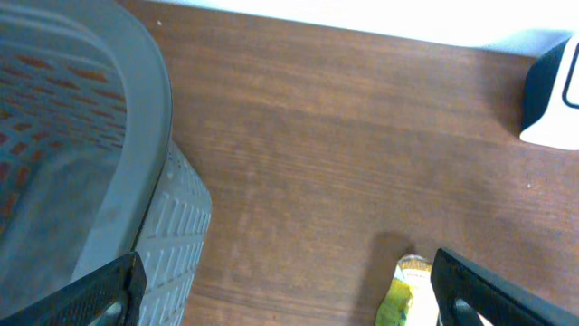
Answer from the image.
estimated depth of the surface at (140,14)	474mm
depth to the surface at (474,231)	382mm
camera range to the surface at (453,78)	437mm
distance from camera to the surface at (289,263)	374mm
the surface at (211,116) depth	426mm
